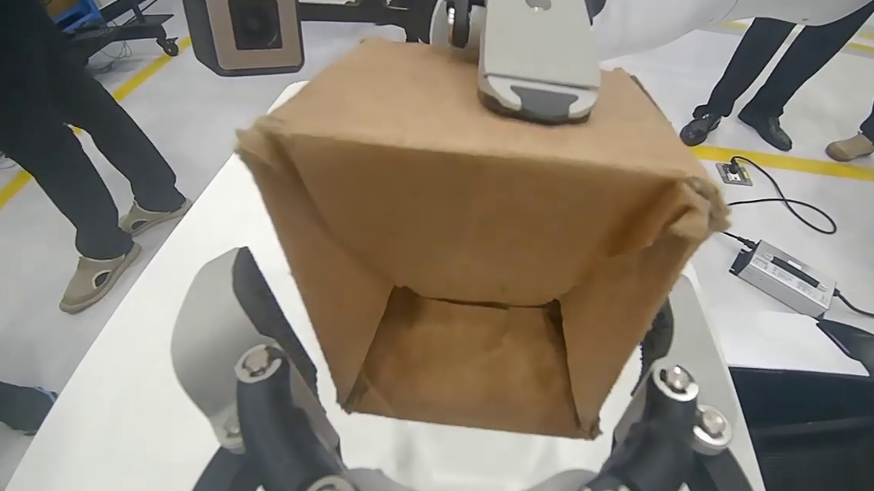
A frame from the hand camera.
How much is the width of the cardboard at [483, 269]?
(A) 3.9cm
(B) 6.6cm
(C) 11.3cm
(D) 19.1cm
(B)
